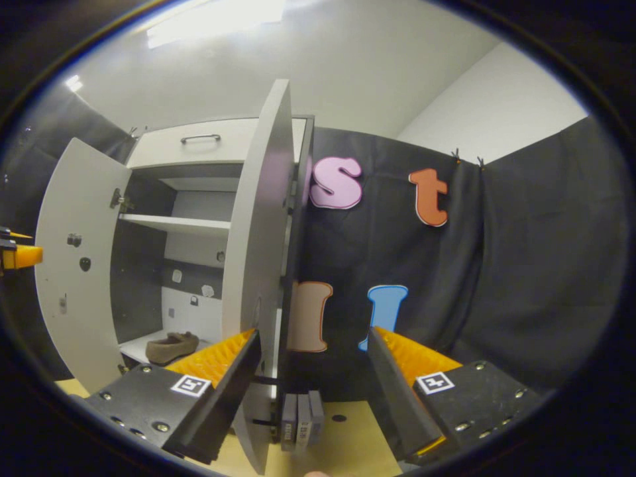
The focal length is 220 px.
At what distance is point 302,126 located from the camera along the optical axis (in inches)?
16.78

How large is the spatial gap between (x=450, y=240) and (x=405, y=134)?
162.6cm

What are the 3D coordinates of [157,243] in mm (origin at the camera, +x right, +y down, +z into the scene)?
(-564, 16, 593)

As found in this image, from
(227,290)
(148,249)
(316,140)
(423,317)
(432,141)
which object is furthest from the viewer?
(432,141)

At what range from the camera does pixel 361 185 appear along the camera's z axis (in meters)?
0.728

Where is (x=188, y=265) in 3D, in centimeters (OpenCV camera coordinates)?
(-45.5, 10.5, 64.3)

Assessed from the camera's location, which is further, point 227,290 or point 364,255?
point 364,255

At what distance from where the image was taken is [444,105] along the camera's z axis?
1.156 metres

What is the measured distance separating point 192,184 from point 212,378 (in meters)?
0.689

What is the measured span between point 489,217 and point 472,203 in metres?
0.100

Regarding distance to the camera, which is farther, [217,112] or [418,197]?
[217,112]

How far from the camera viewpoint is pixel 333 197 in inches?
28.01

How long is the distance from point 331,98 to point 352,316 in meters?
1.876

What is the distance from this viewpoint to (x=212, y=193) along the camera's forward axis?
0.673 m

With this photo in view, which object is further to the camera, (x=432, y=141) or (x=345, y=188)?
(x=432, y=141)

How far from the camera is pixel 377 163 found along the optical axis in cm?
74.4

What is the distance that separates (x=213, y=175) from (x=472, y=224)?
0.890m

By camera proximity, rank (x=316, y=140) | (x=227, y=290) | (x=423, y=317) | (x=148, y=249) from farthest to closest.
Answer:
(x=316, y=140) > (x=423, y=317) > (x=148, y=249) > (x=227, y=290)

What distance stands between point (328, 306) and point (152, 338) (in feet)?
2.130

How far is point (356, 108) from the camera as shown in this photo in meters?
1.600

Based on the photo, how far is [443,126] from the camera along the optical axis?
1.175 meters

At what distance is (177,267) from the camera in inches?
25.16

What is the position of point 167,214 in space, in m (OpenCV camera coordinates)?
(-0.545, -0.101, 0.631)
